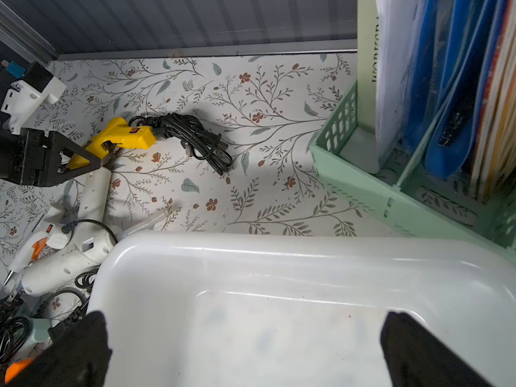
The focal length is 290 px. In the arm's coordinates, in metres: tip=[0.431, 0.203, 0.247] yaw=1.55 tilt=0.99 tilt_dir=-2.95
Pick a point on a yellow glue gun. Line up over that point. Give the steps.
Yellow glue gun: at (124, 136)
Going straight down, the gripper lands at: (321, 329)
Gap right in the image ~ -0.270 m
Gap up in the image ~ 0.244 m
Image right, in the arm's axes = (cos(yaw), sin(yaw)) = (cos(1.55), sin(1.55)) = (0.021, 1.000)
Image up, in the arm's axes = (-sin(yaw), cos(yaw)) = (-1.000, 0.021)
Move = gap right * image right + gap up * image up = -0.270 * (0.021, 1.000) + 0.244 * (-1.000, 0.021) = (-0.250, -0.265) m
Target = tip + move = (0.431, 0.203) + (-0.250, -0.265) = (0.181, -0.062) m
Length of the move = sqrt((-0.250)**2 + (-0.265)**2) = 0.364 m
Lined up already (within 0.02 m)? 0.364 >= 0.02, so no
